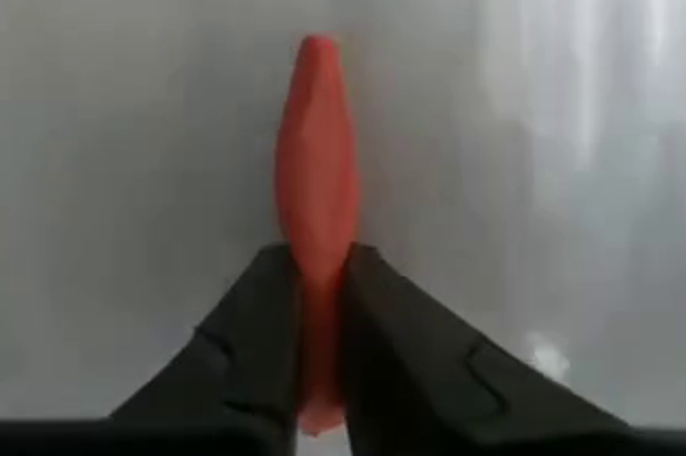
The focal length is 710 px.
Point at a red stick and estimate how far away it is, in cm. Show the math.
Location: (314, 156)
Edge pixels: (316, 36), (316, 435)
Size in pixels = 435 - 36 = 399 px
True size ≈ 5.6 cm
Depth = focal length · true size / size in pixels = 710 · 5.6 / 399 = 10.0 cm
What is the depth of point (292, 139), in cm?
9.8
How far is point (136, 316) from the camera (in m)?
0.118
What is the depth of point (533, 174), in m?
0.104
